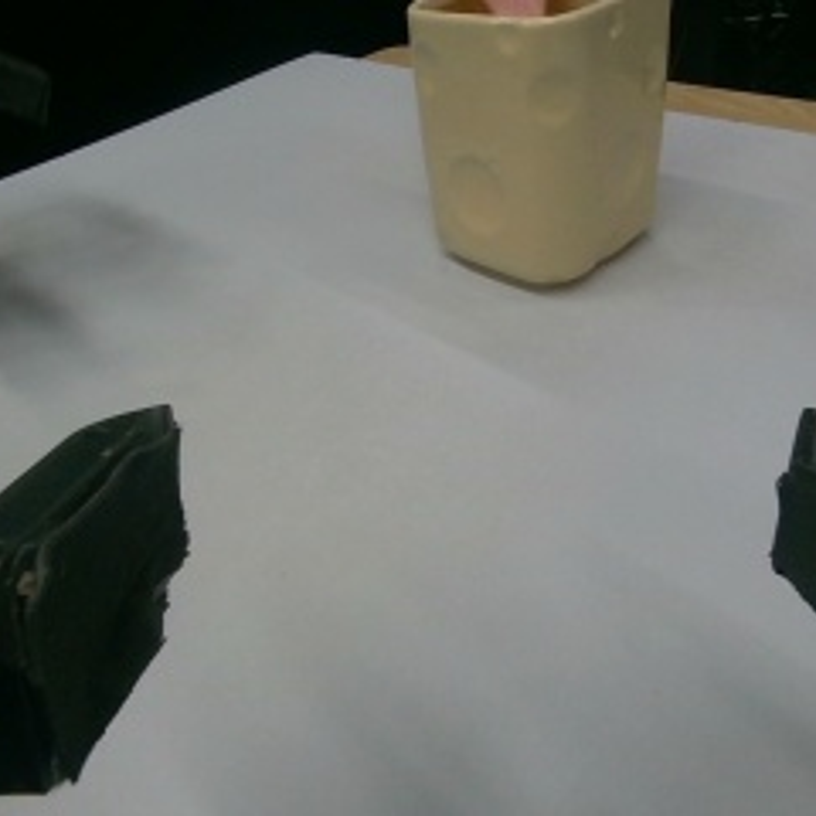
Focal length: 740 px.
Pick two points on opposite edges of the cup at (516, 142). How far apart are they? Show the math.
True span ≈ 9.6 cm
Endpoints: (423, 142), (657, 142)
Apparent span = 657 − 423 = 234 px
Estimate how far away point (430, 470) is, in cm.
24.8
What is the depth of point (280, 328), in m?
0.328
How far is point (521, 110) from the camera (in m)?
0.266
